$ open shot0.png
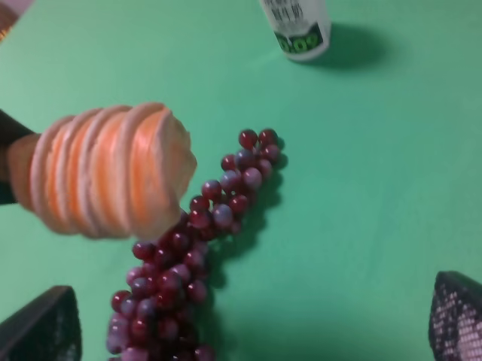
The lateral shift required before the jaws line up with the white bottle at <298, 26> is 5.6 centimeters right.
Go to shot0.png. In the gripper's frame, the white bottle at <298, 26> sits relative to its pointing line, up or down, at 4.6 centimeters up.
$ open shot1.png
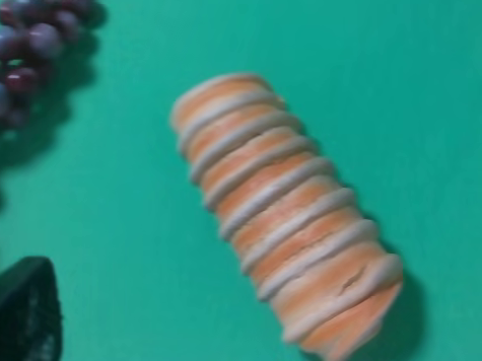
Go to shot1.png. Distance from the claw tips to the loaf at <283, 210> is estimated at 15.5 centimeters.
